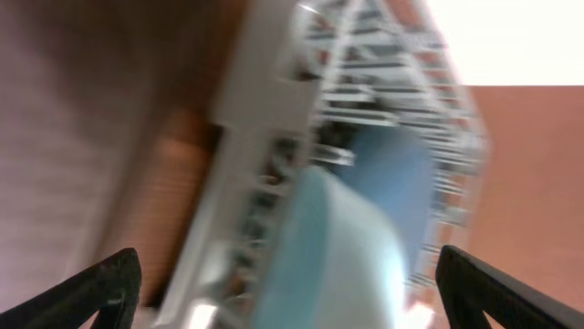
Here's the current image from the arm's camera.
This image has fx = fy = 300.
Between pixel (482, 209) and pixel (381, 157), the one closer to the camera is pixel (381, 157).
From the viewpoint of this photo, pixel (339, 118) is 303 mm away.
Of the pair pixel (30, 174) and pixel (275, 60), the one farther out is pixel (275, 60).
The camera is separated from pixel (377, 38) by 318 mm.
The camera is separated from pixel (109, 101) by 185 mm.
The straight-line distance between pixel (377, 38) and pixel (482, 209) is 498 mm.
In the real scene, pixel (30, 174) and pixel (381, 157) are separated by 254 mm, point to point.
